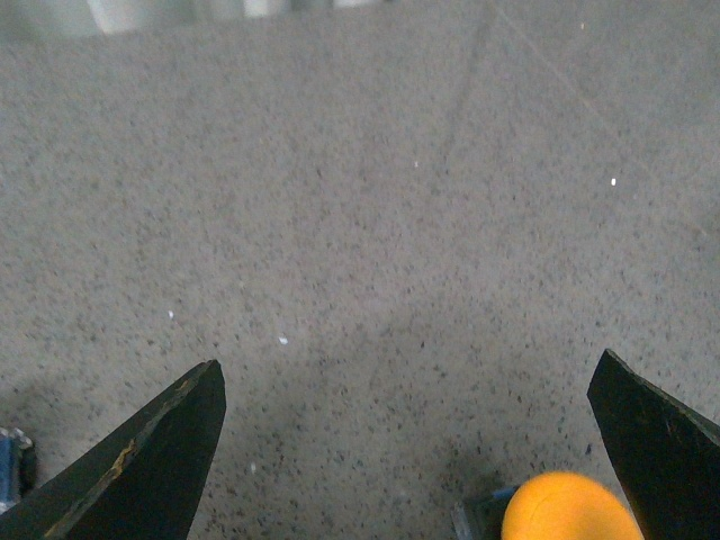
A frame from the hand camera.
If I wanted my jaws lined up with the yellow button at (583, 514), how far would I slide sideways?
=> right: 0.051 m
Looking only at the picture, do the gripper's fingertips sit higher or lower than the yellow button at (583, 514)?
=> higher
